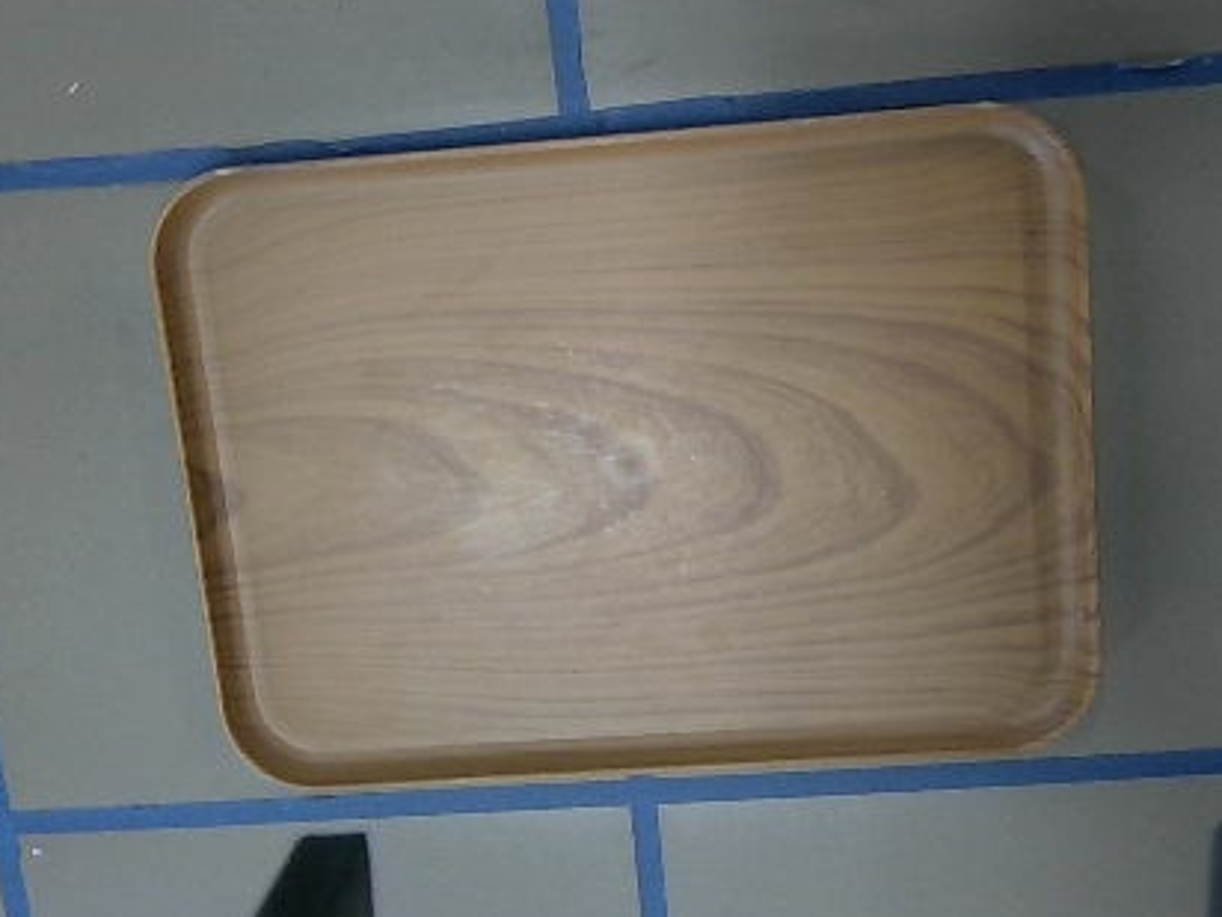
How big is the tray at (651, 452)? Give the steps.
Physical span ≈ 31.0 cm
Opposite edges: (189, 486), (1091, 422)
Span in pixels = √((1091 − 189)² + (486 − 422)²) = 904 px
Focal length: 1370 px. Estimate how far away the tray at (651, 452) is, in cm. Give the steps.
Distance = focal length × physical span / span in pixels = 1370 × 31.0 / 904 = 47.0 cm
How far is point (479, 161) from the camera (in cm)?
45.5
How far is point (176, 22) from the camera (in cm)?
45.2
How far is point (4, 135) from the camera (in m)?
0.462
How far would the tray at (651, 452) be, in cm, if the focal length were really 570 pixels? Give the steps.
Distance = focal length × physical span / span in pixels = 570 × 31.0 / 904 = 19.5 cm
